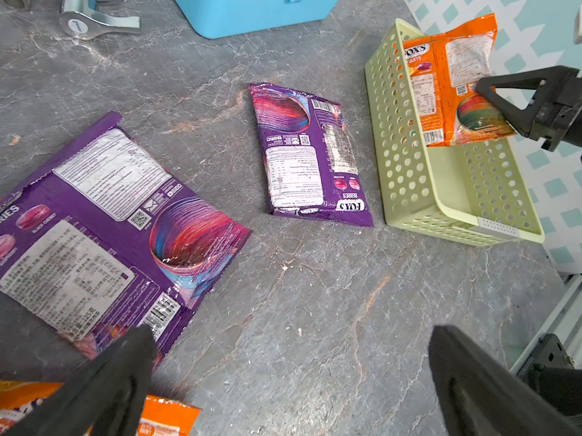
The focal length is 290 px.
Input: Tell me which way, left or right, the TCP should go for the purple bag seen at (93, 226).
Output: left
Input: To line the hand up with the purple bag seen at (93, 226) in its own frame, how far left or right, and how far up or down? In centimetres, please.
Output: left 13.5 cm, then down 3.0 cm
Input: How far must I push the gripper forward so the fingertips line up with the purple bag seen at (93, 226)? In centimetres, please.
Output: 10.5 cm
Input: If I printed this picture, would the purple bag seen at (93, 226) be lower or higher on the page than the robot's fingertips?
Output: higher
